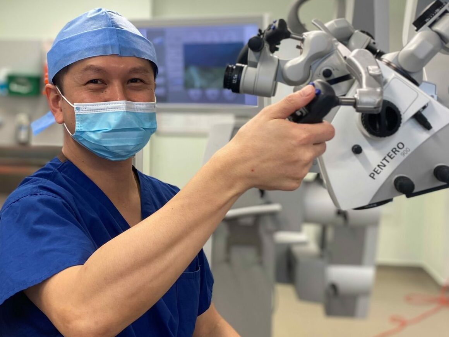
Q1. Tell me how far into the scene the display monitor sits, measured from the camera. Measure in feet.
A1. about 7.3 ft

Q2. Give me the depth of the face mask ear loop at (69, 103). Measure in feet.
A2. about 4.1 ft

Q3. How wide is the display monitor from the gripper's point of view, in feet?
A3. about 1.4 ft

